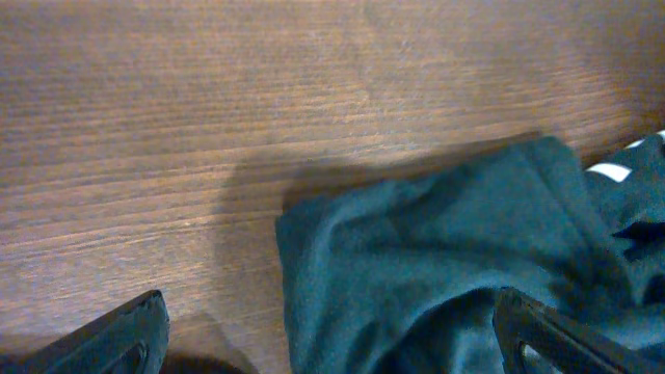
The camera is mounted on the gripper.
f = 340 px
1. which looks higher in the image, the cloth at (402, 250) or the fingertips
The cloth at (402, 250)
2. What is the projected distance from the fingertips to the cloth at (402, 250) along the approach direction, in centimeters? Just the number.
5.6
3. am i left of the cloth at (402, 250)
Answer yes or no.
Yes
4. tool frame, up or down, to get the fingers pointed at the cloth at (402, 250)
down
